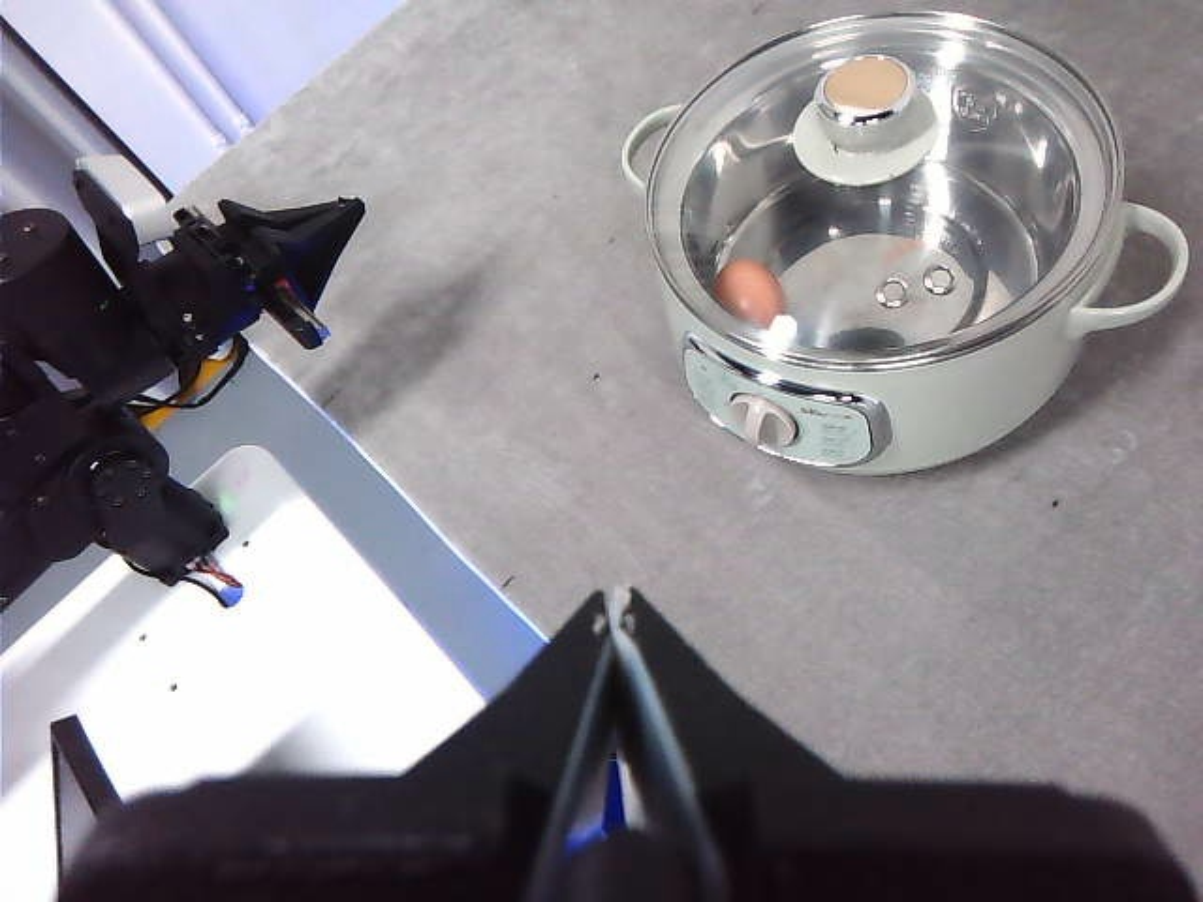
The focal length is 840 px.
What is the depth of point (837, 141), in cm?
41.6
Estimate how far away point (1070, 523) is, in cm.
47.7
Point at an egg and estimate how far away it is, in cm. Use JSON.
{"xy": [750, 286], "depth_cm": 52.8}
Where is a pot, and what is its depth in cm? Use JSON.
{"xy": [978, 423], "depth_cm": 45.2}
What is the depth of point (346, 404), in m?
0.646
